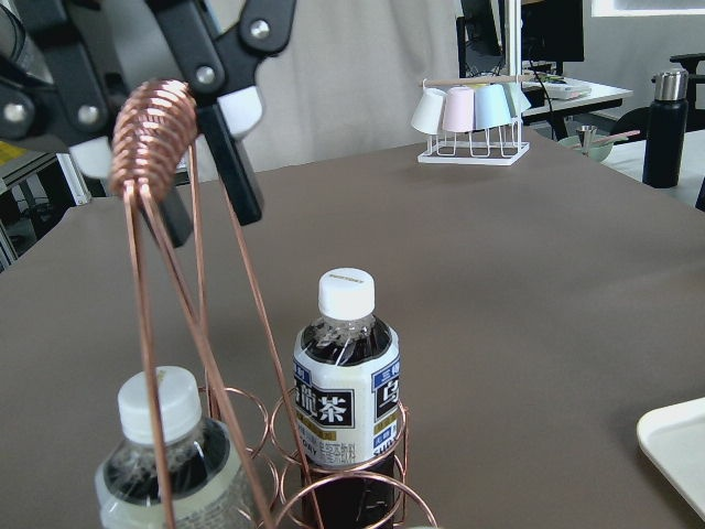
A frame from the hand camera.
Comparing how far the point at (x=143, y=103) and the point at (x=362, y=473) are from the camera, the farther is the point at (x=362, y=473).
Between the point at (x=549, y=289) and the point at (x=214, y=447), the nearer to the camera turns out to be the point at (x=214, y=447).
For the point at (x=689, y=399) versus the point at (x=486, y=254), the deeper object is the point at (x=486, y=254).
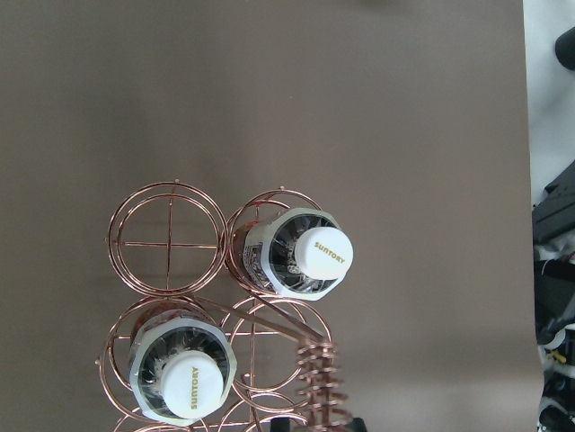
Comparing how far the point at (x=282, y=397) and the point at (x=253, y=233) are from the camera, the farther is the point at (x=282, y=397).
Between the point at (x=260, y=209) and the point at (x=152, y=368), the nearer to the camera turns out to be the point at (x=152, y=368).
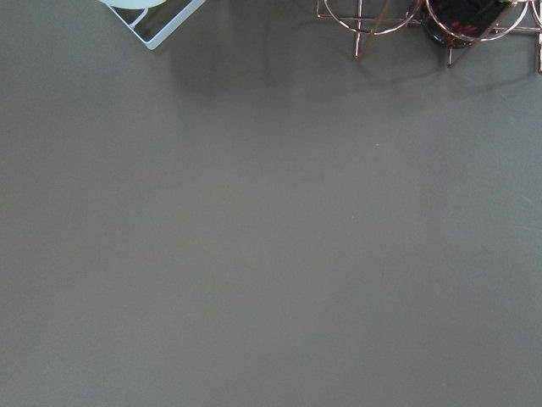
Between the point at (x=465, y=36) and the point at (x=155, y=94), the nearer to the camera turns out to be the point at (x=465, y=36).
